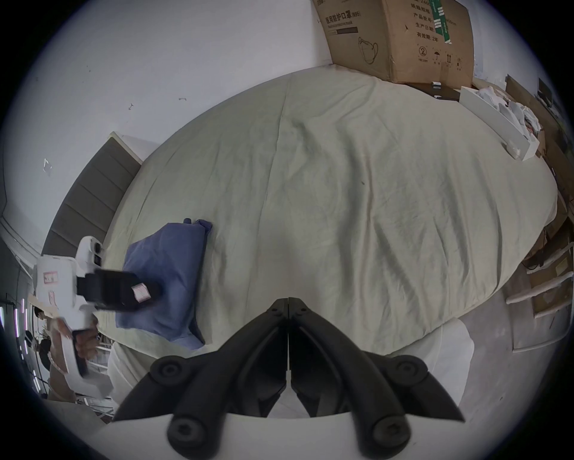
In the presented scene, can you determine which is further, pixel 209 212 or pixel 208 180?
pixel 208 180

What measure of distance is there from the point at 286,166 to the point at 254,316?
21.9 cm

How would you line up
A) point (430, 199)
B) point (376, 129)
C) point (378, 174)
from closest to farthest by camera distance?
point (430, 199)
point (378, 174)
point (376, 129)

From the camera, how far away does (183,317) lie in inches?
7.09

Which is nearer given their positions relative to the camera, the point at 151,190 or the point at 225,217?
the point at 225,217

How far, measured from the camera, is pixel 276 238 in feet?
0.67

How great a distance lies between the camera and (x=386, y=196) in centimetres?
18.2

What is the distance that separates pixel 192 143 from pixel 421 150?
680 mm

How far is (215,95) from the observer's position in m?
0.75

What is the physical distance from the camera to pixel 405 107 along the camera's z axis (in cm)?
26.0

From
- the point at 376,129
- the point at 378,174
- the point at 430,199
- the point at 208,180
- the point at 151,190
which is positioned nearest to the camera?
the point at 430,199

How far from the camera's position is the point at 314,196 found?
21.6 cm

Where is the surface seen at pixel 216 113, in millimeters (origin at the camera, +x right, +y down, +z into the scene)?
(-333, -548, 635)

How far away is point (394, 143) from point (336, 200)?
0.513 feet

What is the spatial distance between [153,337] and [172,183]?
39.2cm

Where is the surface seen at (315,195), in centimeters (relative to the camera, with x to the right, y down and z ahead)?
(3.7, -4.5, 21.6)

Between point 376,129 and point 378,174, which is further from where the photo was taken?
point 376,129

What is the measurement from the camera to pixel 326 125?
0.29m

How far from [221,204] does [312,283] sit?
19.5cm

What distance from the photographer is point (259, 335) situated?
0.206 feet

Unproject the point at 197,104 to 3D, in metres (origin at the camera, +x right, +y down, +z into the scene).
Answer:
(-0.554, -0.775, 0.767)

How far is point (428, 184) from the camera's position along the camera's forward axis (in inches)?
6.64

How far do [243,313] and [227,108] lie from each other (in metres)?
0.82
